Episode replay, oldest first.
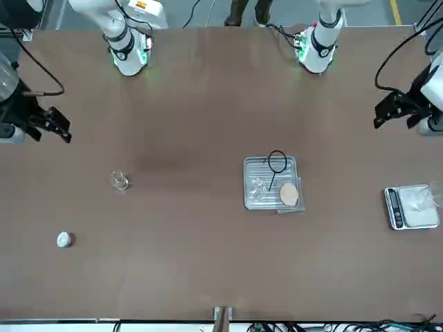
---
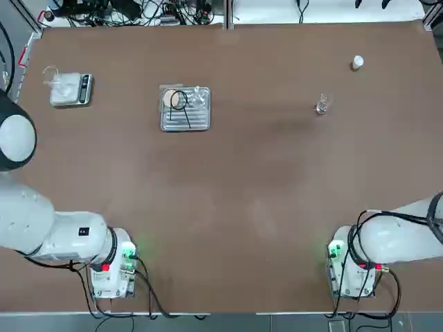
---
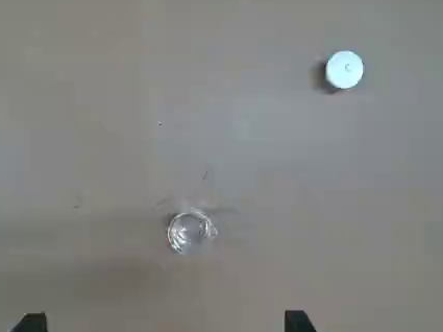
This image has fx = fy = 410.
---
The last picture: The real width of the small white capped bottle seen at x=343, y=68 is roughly 54 mm.
